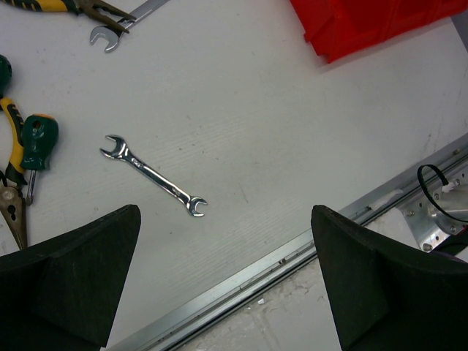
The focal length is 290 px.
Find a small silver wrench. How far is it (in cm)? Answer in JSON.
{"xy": [153, 176], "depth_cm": 34.6}
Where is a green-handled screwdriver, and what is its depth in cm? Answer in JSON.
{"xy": [38, 139], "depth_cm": 29.2}
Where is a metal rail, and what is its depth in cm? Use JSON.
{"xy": [292, 252], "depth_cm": 38.9}
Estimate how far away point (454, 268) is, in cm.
6.4
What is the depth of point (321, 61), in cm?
45.7
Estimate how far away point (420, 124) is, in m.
0.501
